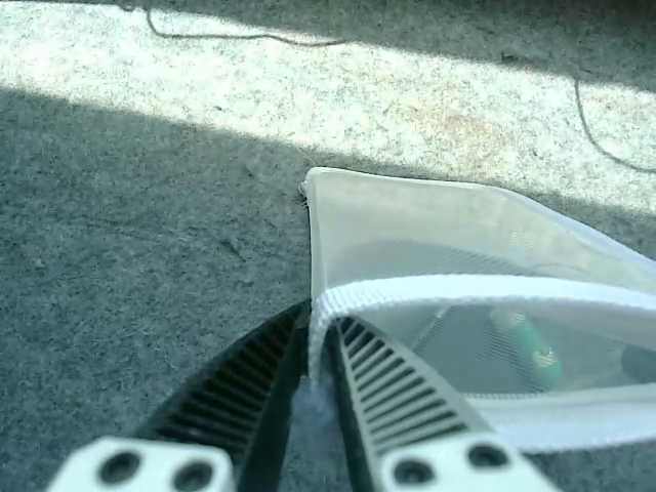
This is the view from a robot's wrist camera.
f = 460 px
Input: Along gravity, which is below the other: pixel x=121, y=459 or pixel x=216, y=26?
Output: pixel x=216, y=26
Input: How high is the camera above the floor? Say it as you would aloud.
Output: twelve inches
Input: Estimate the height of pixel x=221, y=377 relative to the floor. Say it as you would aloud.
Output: eight inches
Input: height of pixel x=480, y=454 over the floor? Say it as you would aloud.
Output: nine inches
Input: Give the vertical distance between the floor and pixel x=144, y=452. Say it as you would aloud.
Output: nine inches
